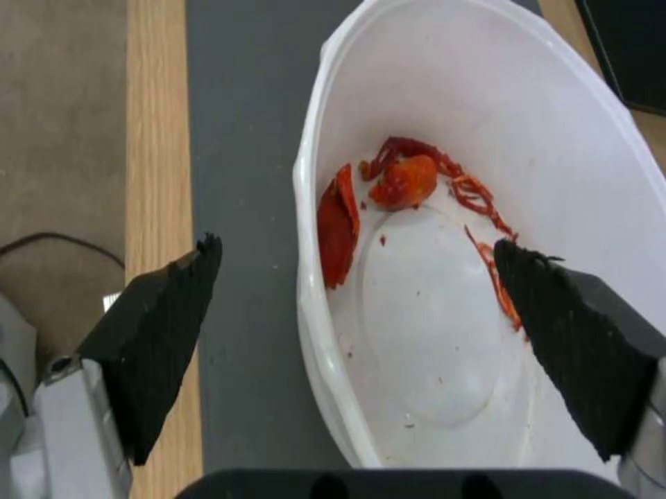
The distance of the bowl seen at <444, 291> from point <94, 182> is about 965 mm.
Taking the bowl seen at <444, 291> as the reference, point <94, 182> is farther away by 642 mm.
Point <62, 42> and point <399, 310> are 1176 mm apart.
The camera sees point <399, 310> at a depth of 221 mm.
Point <425, 321> is farther from the camera than point <189, 341> by 127 mm.
Point <408, 221> and point <62, 42> differ in depth, and the closer of them is point <408, 221>.
From the viewpoint of this photo, point <447, 254> is 244 mm away.
